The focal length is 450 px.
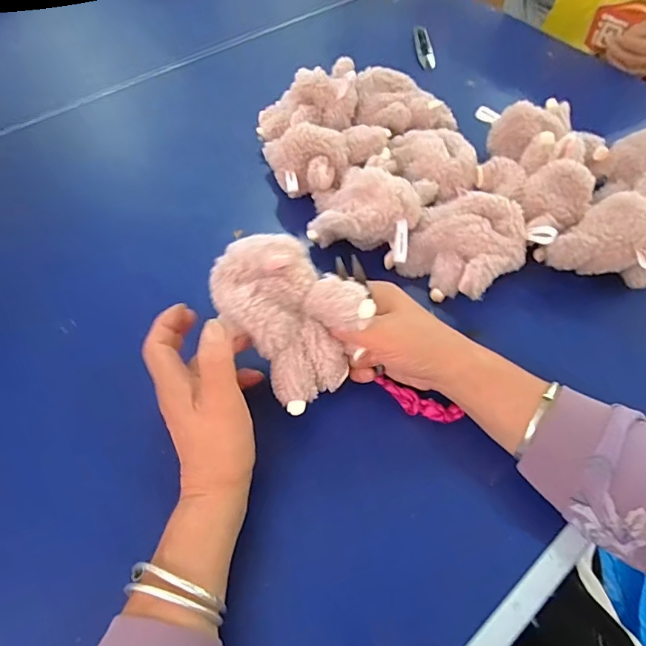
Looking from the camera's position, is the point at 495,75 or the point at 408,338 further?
the point at 495,75

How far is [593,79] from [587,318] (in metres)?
0.459

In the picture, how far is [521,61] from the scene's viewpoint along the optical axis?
754mm

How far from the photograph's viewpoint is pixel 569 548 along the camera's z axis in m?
0.316

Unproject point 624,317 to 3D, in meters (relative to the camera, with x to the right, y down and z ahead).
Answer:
(0.310, -0.004, 0.451)

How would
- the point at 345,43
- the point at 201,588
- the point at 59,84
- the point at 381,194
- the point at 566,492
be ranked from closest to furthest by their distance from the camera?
the point at 201,588, the point at 566,492, the point at 381,194, the point at 59,84, the point at 345,43

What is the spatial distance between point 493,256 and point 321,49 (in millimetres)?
614

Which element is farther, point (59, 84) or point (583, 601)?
point (59, 84)

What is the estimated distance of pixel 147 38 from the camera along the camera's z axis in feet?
2.693

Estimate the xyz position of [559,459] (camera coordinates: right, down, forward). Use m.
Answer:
(0.167, 0.097, 0.302)

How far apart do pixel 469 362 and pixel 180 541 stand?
23.5cm

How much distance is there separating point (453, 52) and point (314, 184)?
1.619 feet

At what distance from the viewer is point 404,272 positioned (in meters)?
0.468

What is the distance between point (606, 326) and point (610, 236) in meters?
0.097

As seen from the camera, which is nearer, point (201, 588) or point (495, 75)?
point (201, 588)

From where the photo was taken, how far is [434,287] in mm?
448

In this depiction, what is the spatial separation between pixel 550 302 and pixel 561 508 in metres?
0.222

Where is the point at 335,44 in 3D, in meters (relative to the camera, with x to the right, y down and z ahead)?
(0.025, -0.479, 0.838)

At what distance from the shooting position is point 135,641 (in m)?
0.240

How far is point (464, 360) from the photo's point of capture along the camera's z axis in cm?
33.8

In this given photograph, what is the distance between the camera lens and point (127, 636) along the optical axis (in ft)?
0.800

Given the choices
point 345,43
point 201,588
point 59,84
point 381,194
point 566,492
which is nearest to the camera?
point 201,588

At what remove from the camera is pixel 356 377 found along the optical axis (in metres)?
0.380
